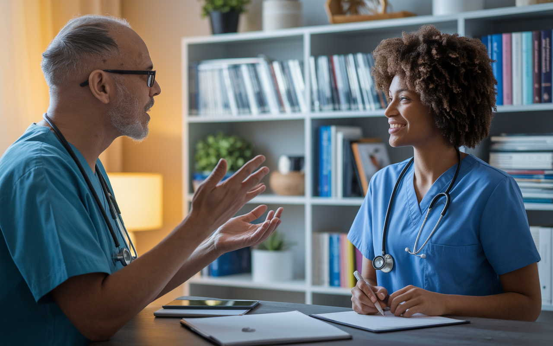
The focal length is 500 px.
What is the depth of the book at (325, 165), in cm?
268.2
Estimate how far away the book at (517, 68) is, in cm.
226.2
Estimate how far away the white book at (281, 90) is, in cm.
281.4
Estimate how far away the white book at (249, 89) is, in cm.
289.3
